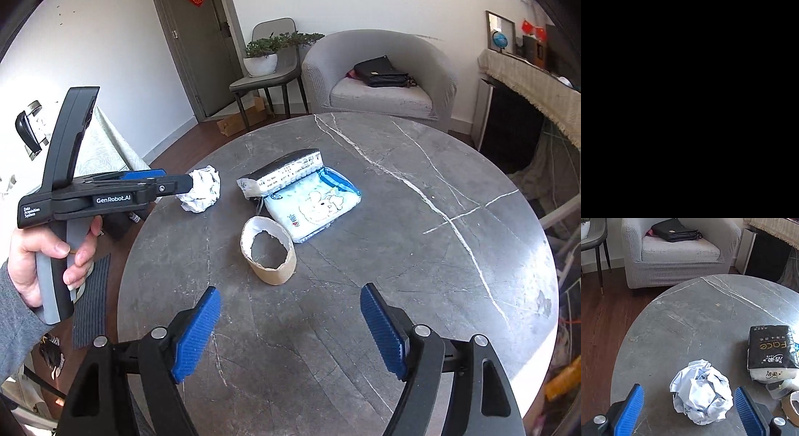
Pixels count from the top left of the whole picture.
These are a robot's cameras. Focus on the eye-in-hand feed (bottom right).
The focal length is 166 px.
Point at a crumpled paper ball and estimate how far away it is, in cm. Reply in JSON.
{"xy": [702, 391], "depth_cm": 12.2}
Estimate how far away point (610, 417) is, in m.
0.076
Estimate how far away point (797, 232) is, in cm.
71.9
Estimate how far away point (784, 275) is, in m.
1.414
